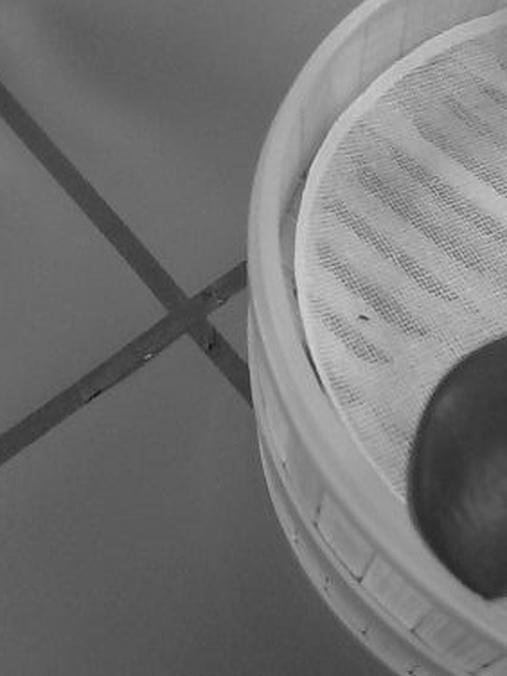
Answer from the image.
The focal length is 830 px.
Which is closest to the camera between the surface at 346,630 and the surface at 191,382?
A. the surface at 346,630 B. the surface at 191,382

A.

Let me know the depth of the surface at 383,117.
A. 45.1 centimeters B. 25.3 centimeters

B.

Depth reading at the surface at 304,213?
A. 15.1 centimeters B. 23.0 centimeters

B.

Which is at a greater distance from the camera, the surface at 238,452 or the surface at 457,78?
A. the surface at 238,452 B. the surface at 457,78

A.

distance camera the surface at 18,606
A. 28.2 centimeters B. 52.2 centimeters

A.

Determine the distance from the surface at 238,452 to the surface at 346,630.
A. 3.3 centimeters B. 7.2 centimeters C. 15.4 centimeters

B.

